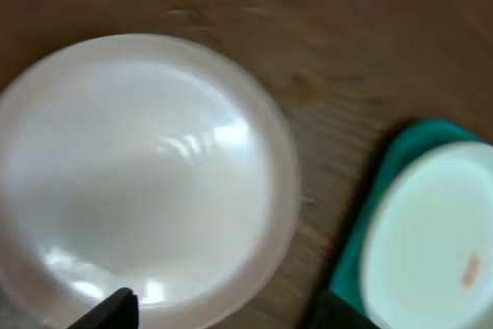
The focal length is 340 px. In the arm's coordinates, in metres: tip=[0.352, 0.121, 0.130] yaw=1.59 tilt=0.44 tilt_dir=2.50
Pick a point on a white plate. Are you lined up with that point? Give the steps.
White plate: pixel (132, 190)
Going straight down, the gripper lands at: (166, 214)
Error right in the picture ≈ -0.022 m
Error up in the picture ≈ 0.016 m
Picture right, in the arm's axes = (cos(yaw), sin(yaw)) = (cos(1.59), sin(1.59)) = (-0.019, 1.000)
Picture up, in the arm's axes = (-sin(yaw), cos(yaw)) = (-1.000, -0.019)
Move = error right × picture right + error up × picture up = -0.022 × (-0.019, 1.000) + 0.016 × (-1.000, -0.019) = (-0.016, -0.022) m
Target = tip + move = (0.352, 0.121) + (-0.016, -0.022) = (0.336, 0.099) m
Distance to move = √((-0.016)² + (-0.022)²) = 0.027 m
Lined up (within 0.02 m)? 0.027 ≥ 0.02, so no
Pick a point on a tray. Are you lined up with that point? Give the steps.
Tray: pixel (429, 133)
Going straight down, the gripper lands at: (166, 214)
Error right in the picture ≈ 0.205 m
Error up in the picture ≈ 0.059 m
Picture right, in the arm's axes = (cos(yaw), sin(yaw)) = (cos(1.59), sin(1.59)) = (-0.019, 1.000)
Picture up, in the arm's axes = (-sin(yaw), cos(yaw)) = (-1.000, -0.019)
Move = error right × picture right + error up × picture up = 0.205 × (-0.019, 1.000) + 0.059 × (-1.000, -0.019) = (-0.063, 0.204) m
Target = tip + move = (0.352, 0.121) + (-0.063, 0.204) = (0.289, 0.325) m
Distance to move = √((-0.063)² + 0.204²) = 0.214 m
Lined up (within 0.02 m)? 0.214 ≥ 0.02, so no
